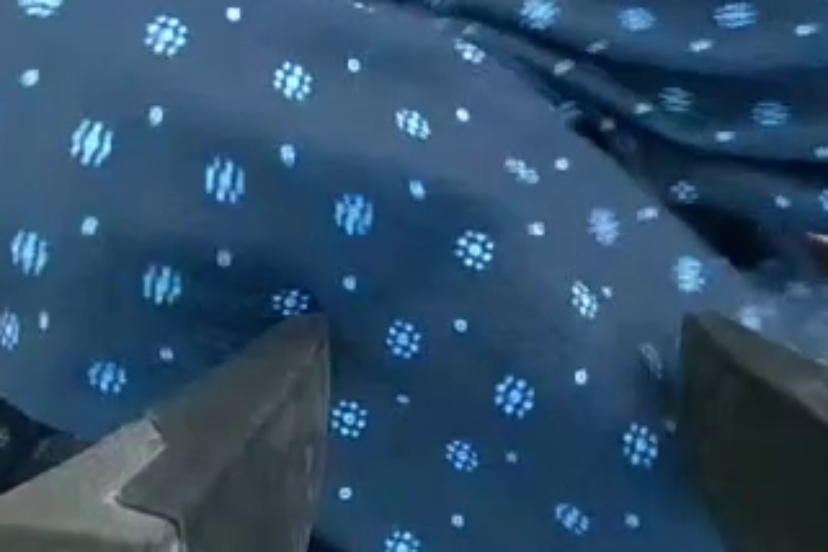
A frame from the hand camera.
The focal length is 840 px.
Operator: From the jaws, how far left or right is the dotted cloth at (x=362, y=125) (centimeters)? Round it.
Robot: Left by 2 cm.
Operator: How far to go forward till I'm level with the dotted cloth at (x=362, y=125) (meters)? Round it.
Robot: 0.01 m.
